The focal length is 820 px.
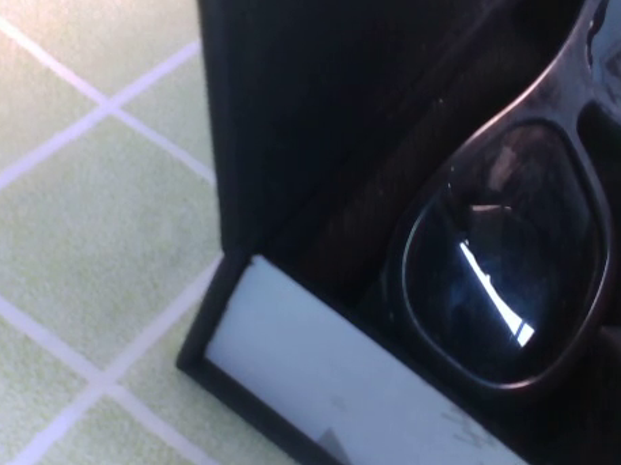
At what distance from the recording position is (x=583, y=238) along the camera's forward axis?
6.11 inches

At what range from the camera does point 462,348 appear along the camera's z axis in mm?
138

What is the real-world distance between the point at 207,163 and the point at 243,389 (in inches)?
2.21

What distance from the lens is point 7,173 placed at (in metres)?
0.161

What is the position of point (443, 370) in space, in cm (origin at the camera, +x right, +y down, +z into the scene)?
(2.2, 2.3, 13.4)

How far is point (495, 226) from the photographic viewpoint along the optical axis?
14.8 cm

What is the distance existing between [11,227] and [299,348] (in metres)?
0.062

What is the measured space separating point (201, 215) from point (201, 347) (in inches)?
1.42

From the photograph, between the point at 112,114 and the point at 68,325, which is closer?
the point at 68,325

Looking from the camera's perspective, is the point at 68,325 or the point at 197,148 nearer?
the point at 68,325

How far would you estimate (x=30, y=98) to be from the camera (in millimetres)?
173

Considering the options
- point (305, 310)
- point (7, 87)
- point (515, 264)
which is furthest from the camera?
point (7, 87)

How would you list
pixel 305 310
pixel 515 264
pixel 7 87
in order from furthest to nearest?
pixel 7 87, pixel 515 264, pixel 305 310

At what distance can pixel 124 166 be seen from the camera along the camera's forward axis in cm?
17.1

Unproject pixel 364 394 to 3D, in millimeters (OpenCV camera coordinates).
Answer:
(9, 25, 128)

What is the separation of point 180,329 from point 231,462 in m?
0.027

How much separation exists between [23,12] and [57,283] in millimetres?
70

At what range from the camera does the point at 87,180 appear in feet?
0.544

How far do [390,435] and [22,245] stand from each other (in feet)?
0.247

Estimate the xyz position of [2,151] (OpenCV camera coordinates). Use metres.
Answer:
(-0.060, -0.016, 0.163)

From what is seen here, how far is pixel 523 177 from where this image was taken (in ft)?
0.516

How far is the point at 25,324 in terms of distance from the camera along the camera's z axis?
0.473 ft
